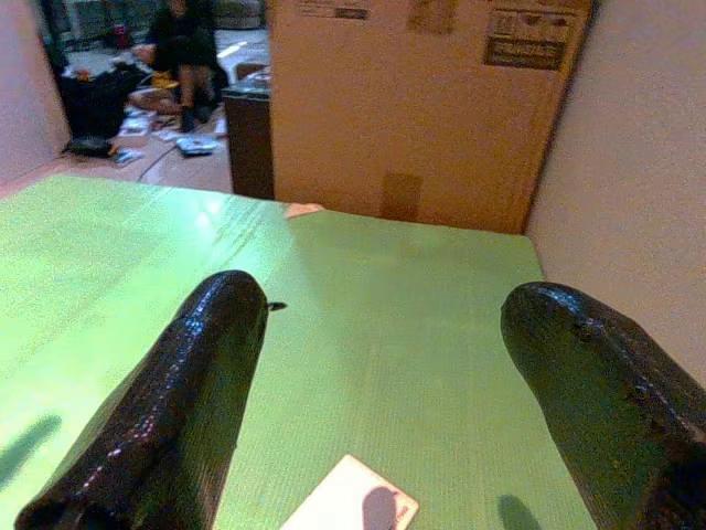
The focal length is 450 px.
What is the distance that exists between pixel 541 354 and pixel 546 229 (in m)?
0.44

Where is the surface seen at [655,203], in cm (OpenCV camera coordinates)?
(19.6, -3.8, 28.8)

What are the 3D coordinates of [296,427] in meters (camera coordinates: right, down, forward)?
(-0.038, 0.109, 0.294)

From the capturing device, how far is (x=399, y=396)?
321mm

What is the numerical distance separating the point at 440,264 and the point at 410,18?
0.26 metres

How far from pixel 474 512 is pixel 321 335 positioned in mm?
172

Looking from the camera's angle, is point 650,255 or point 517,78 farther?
point 517,78

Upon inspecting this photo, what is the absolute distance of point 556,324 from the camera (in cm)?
8.4

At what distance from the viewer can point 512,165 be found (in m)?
0.52

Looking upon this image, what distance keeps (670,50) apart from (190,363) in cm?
37.3

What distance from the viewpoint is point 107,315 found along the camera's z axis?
1.220ft

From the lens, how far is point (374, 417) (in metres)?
0.30

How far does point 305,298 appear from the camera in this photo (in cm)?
41.2

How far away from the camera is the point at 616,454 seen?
0.228ft

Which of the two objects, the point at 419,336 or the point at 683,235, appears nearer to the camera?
the point at 683,235

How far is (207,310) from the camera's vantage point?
80 millimetres

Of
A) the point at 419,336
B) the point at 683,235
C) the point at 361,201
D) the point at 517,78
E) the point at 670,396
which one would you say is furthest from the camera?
the point at 361,201

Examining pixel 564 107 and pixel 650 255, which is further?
pixel 564 107

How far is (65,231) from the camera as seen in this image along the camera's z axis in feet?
1.59

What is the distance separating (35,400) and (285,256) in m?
0.24

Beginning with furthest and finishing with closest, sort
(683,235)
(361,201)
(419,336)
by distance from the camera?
(361,201) → (419,336) → (683,235)

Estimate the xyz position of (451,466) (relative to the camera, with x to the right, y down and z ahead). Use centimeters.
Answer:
(6.1, 12.7, 27.8)

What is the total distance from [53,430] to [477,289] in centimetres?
36.0
